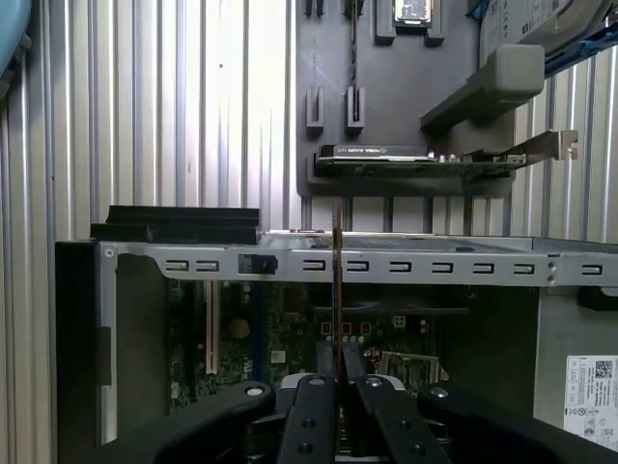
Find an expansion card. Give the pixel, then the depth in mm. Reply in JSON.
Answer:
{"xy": [406, 160], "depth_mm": 285}

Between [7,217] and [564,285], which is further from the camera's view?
[7,217]

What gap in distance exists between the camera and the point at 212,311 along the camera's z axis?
33.7 cm

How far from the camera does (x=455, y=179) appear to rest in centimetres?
35.9

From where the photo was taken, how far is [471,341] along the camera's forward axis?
0.30 m

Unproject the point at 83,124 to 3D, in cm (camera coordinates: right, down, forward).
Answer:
(-20.8, -10.3, 34.7)

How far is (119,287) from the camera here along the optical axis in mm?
202

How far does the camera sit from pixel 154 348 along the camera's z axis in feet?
1.06

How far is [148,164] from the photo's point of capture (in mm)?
352

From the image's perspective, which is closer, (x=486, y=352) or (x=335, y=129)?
(x=486, y=352)

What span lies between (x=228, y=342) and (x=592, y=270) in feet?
0.93

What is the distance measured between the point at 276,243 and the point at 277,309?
0.14 meters

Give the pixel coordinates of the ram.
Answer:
(337,289)

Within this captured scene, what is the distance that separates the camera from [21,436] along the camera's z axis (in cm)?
35.9

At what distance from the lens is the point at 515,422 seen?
0.300 ft

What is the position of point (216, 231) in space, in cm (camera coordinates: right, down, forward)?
(-5.1, -0.3, 20.9)

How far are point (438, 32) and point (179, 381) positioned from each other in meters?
0.40

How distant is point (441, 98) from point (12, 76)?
38.8 centimetres

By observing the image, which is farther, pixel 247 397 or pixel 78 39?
pixel 78 39
